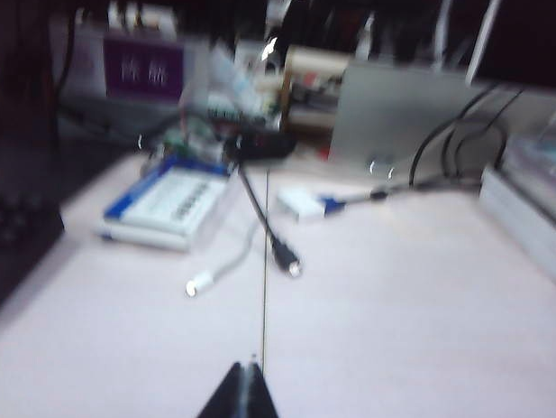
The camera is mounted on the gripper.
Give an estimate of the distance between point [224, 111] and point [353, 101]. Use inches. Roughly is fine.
8 inches.

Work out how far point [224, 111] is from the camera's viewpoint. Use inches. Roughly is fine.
26 inches.

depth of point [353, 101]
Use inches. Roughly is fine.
25 inches.

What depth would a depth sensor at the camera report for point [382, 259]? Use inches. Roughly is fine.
18 inches.

